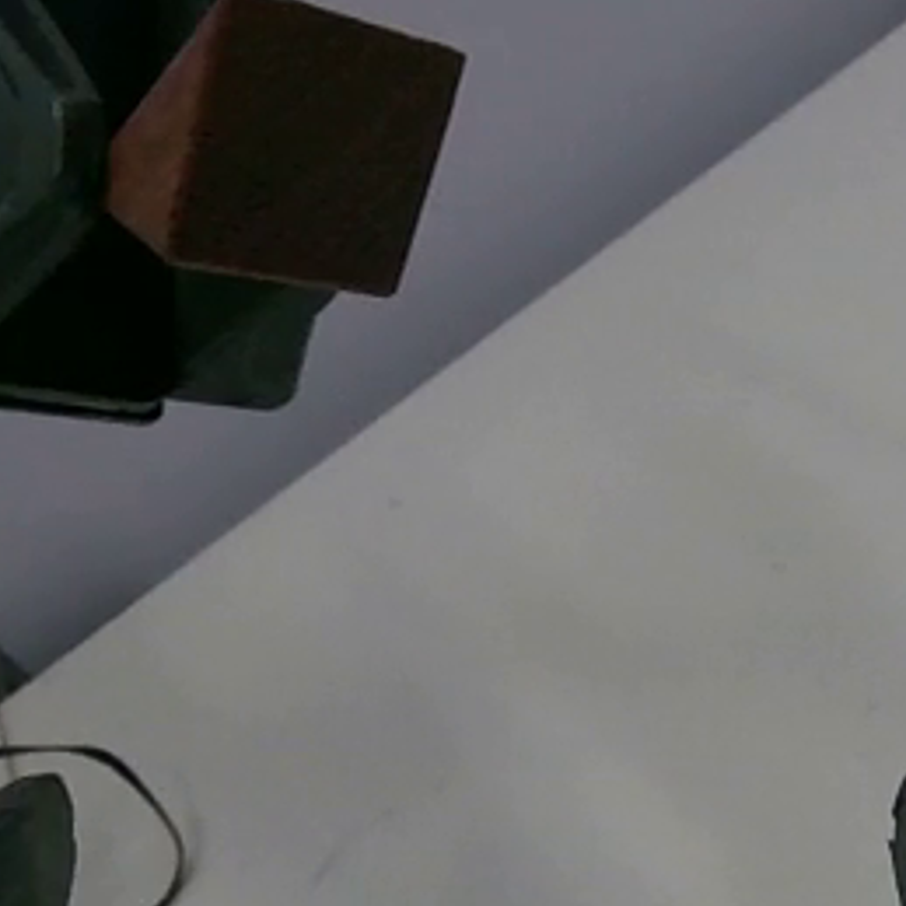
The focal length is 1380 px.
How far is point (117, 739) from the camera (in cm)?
65.2
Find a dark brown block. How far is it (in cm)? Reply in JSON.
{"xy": [278, 155], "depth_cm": 14.4}
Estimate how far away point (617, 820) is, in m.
0.469
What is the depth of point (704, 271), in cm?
69.0
